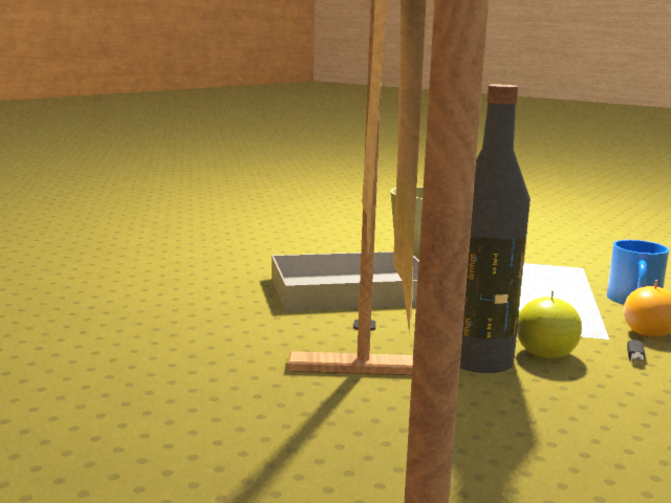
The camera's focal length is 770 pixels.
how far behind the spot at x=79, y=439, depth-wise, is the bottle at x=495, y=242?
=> 11.4 cm.
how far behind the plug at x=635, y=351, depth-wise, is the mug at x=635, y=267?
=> 16.5 cm.
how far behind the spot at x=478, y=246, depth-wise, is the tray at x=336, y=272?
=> 34.2 cm.
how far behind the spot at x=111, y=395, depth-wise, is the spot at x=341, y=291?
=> 24.5 cm.
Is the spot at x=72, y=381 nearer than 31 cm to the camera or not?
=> Nope.
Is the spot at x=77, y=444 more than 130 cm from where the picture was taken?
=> Nope.
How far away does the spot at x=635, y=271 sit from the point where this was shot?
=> 103.4 cm.
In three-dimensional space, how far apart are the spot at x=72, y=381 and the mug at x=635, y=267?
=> 72.3 cm.
